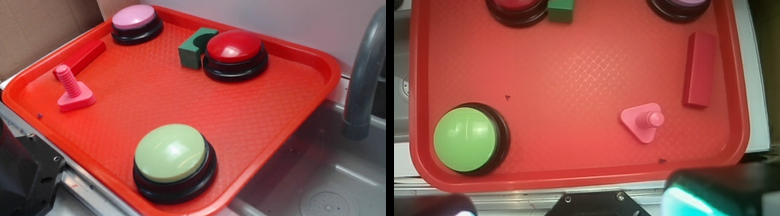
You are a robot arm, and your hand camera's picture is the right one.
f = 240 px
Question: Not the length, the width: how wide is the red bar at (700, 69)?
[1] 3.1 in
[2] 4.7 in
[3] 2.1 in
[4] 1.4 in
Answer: 4

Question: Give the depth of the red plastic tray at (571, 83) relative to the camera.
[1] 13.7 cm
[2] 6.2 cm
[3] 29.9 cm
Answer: 3

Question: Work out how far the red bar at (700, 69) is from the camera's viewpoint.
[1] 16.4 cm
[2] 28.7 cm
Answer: 2

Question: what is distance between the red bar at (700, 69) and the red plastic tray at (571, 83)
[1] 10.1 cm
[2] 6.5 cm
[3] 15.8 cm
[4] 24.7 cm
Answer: 3

